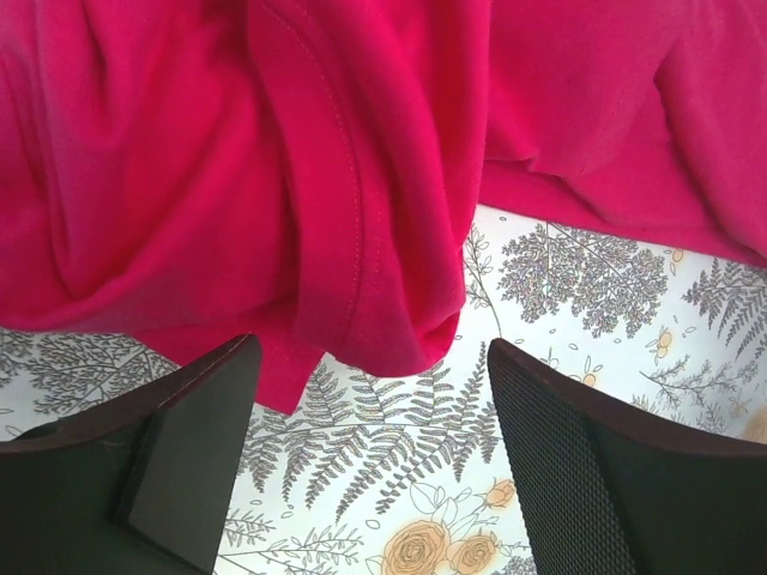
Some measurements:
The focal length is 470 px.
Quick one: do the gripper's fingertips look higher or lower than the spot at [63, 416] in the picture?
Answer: higher
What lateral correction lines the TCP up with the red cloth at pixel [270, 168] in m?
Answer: left: 0.032 m
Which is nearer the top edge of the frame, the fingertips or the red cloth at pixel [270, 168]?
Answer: the red cloth at pixel [270, 168]
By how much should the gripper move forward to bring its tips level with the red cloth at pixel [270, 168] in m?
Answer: 0.045 m
